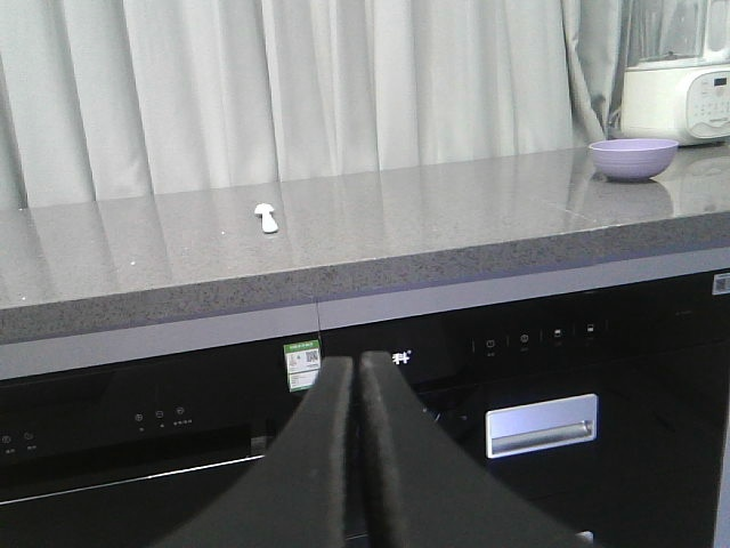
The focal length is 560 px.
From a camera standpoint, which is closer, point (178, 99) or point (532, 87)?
point (178, 99)

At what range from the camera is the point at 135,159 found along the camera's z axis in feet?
3.989

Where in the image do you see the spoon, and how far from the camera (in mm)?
(268, 216), 896 mm

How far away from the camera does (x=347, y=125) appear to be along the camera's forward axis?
1.256 meters

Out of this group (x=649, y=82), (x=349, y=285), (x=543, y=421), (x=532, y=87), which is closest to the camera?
(x=349, y=285)

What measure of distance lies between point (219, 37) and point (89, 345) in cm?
74.3

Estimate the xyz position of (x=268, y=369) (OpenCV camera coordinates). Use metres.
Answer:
(-0.104, 0.150, 0.706)

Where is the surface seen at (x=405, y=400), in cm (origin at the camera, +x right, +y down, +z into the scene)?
(0.9, 2.6, 9.6)

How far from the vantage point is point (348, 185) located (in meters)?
1.145

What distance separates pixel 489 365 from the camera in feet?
2.483

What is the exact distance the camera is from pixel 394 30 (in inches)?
47.69

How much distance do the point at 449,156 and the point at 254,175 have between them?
45.4 cm

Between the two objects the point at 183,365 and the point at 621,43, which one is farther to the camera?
the point at 621,43

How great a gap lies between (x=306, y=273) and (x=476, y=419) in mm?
322

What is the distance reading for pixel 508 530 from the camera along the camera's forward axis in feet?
0.201

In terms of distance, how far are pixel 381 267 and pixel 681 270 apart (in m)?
0.413

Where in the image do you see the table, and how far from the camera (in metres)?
(456, 227), 0.768 metres

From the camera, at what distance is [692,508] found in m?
0.886

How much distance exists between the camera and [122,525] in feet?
2.336
